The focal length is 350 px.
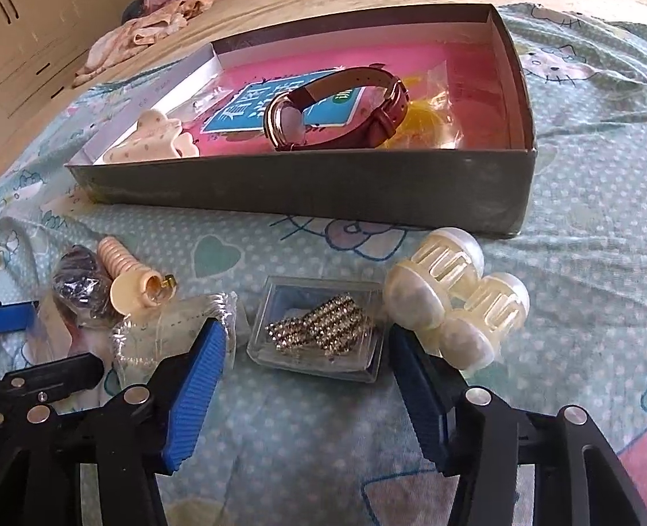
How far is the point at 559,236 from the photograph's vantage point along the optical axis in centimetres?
12.0

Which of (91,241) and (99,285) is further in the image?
(91,241)

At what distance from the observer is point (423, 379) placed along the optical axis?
0.082m

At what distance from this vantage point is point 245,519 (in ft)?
0.307

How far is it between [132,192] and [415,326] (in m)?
0.190

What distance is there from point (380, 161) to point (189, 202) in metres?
0.118

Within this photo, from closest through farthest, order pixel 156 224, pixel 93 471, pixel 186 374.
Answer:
pixel 186 374, pixel 93 471, pixel 156 224

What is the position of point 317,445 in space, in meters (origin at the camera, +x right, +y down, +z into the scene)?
(-0.001, 0.061, 0.107)

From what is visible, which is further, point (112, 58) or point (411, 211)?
point (112, 58)

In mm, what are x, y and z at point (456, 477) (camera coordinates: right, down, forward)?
(41, 67, 89)

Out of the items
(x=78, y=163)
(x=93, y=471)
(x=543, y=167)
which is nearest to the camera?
(x=93, y=471)

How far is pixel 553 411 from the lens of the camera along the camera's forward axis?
88 millimetres

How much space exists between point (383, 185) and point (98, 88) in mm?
658

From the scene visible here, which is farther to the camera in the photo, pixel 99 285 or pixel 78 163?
pixel 78 163

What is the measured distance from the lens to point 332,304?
0.116 metres

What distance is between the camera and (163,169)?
0.536ft

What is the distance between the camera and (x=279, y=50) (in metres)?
0.312

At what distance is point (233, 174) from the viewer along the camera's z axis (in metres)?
0.152

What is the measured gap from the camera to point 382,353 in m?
0.117

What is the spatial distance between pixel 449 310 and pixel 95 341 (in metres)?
0.171

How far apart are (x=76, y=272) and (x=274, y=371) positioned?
12.7 cm

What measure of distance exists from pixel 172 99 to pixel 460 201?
0.302m

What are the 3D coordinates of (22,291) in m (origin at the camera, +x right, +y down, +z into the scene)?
(-0.236, 0.028, 0.202)
